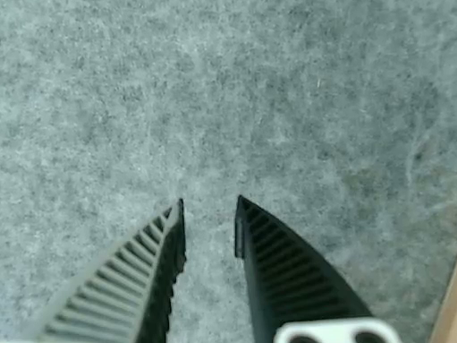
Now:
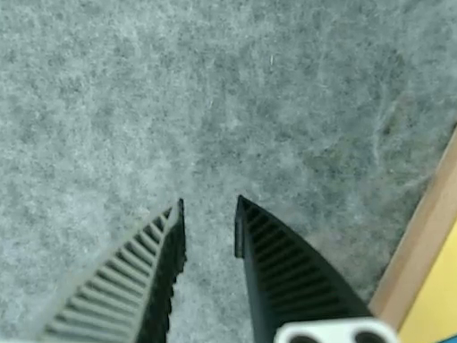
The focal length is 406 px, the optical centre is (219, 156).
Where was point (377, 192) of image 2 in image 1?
[406, 212]
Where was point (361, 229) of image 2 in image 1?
[388, 245]
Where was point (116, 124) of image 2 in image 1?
[171, 133]
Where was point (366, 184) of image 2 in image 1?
[396, 204]
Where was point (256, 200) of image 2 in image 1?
[292, 210]
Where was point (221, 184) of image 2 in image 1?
[262, 195]
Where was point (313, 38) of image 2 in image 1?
[358, 66]
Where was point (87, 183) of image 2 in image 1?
[139, 185]
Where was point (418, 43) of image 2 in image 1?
[453, 78]
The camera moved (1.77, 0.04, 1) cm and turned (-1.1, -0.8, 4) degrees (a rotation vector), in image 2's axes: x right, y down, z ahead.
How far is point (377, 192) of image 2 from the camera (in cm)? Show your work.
Same point in image 1: (406, 212)
Lens distortion: small
With the camera's turn undone = (406, 212) rotated by (1.1, 0.8, -4) degrees = (416, 191)
Disparity in x = 416 - 377 = 39 px
Pixels from centre = 416 - 219 = 197 px
Depth = (focal length · move right - pixels from centre · move ahead) / disparity = (406 · 1.77 - 197 · 1) / 39 = (718.62 - 197) / 39 = 521.62 / 39 = 13.4 cm
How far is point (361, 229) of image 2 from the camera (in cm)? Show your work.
Same point in image 1: (388, 245)
Lens distortion: small
With the camera's turn undone = (388, 245) rotated by (1.1, 0.8, -4) degrees = (400, 225)
Disparity in x = 400 - 361 = 39 px
Pixels from centre = 400 - 219 = 181 px
Depth = (focal length · move right - pixels from centre · move ahead) / disparity = (406 · 1.77 - 181 · 1) / 39 = (718.62 - 181) / 39 = 537.62 / 39 = 13.8 cm
